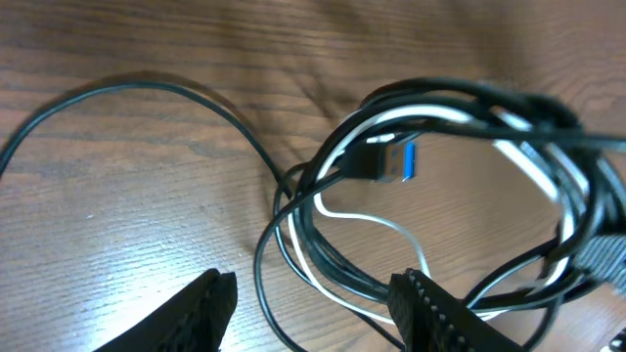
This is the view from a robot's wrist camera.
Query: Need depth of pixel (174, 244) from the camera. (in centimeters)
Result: 21.1 centimeters.
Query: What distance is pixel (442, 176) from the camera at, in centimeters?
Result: 33.7 centimeters.
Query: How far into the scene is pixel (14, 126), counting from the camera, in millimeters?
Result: 166 millimeters.
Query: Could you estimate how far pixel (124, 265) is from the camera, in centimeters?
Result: 19.7 centimeters.
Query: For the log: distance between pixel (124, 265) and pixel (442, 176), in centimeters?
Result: 29.6 centimeters.
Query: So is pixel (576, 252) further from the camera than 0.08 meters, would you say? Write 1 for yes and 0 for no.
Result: 1
